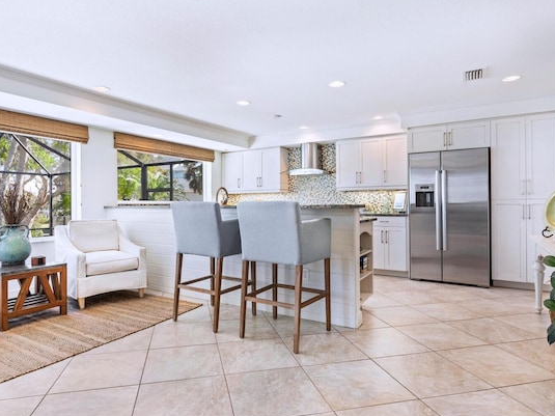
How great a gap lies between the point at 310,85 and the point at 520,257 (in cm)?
318

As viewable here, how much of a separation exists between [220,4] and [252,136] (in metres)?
4.13

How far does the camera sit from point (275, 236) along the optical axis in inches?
99.4

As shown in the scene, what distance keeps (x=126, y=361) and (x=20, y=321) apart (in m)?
1.45

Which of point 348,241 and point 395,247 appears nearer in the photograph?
point 348,241

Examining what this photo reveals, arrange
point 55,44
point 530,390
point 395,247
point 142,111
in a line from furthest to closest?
point 395,247 → point 142,111 → point 55,44 → point 530,390

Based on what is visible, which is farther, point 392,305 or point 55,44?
point 392,305

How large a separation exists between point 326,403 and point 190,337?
48.7 inches

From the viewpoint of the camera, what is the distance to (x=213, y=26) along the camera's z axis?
2332 mm

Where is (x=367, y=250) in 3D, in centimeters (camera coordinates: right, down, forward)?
(81, 39, 330)

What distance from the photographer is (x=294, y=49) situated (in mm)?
2710

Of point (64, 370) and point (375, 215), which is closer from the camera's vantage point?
point (64, 370)

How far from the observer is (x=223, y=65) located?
300 centimetres

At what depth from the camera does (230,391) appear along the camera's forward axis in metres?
1.93

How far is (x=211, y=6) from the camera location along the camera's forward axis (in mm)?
2097

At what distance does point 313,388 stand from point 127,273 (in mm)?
2454

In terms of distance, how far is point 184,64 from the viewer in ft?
9.72

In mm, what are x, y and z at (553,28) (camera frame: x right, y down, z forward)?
(1864, -1217, 2498)

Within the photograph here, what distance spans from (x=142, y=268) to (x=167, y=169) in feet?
8.34

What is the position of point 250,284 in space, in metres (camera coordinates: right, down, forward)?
(-0.24, 0.68, 3.17)

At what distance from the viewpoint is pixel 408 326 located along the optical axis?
117 inches

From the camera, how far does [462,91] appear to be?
3.87 metres

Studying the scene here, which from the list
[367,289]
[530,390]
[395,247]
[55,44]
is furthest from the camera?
[395,247]
